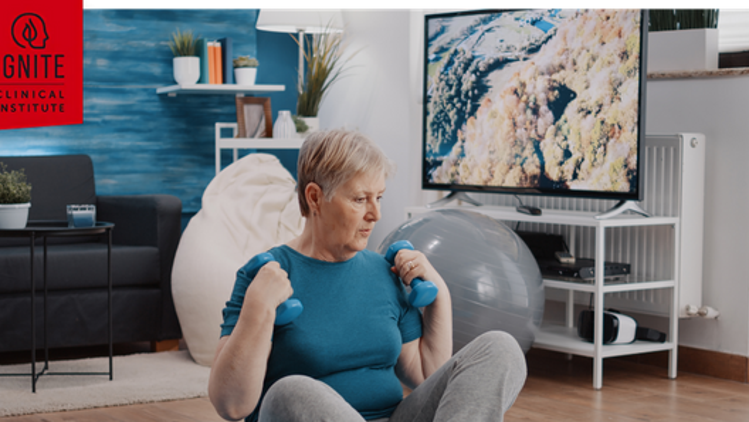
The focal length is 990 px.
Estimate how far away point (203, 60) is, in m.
5.051
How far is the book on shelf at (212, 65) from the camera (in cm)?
505.3
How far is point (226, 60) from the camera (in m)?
5.070
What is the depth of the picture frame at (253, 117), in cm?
503.5
